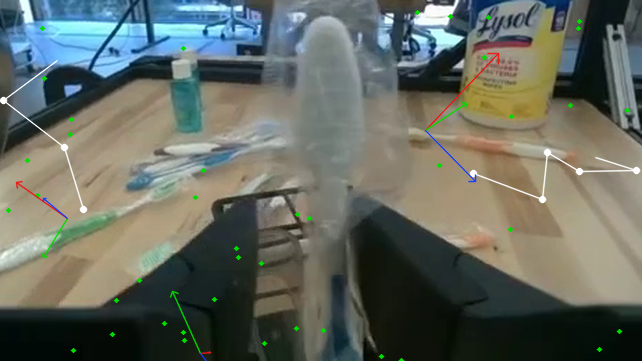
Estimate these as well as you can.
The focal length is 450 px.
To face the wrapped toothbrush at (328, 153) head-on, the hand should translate 0.003 metres right and 0.017 metres up.
